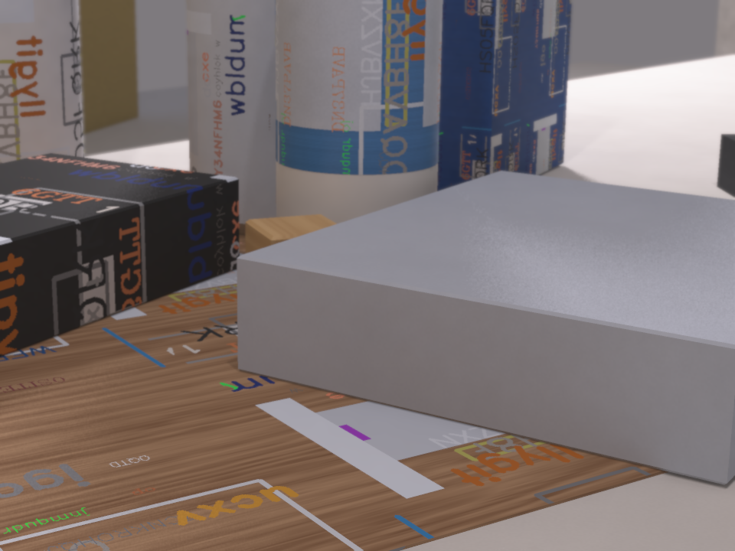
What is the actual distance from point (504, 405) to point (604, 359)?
0.103 ft

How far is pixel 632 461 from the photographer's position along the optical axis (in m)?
0.333

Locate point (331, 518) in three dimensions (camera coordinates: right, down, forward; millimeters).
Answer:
(-8, 54, 302)

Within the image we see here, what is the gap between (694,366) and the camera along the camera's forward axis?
1.047 ft

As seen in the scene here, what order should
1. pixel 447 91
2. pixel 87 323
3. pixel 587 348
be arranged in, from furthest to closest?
pixel 447 91 > pixel 87 323 > pixel 587 348

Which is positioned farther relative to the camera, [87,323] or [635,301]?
[87,323]

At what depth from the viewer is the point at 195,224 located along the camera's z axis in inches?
18.89

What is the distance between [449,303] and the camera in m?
0.352

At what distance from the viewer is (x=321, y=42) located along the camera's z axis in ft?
1.538

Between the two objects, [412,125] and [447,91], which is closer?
[412,125]

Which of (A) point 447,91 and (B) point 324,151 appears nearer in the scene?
(B) point 324,151

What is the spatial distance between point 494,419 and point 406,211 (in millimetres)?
112

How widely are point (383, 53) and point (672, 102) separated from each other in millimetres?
553

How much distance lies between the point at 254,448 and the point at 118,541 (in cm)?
5.8

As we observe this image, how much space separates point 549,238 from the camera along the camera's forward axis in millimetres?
413

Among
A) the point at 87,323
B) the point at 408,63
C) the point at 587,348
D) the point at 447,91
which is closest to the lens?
the point at 587,348

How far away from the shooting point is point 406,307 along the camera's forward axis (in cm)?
36.0

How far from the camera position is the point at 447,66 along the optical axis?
63.3cm

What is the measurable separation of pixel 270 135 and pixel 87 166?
7.4cm

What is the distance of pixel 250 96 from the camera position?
0.539 meters

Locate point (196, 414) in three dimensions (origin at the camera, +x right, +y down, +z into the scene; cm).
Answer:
(-4.5, 3.7, 36.2)

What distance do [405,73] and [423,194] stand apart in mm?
46

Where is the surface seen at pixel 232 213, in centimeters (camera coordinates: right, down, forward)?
(-4.9, -2.3, 49.8)
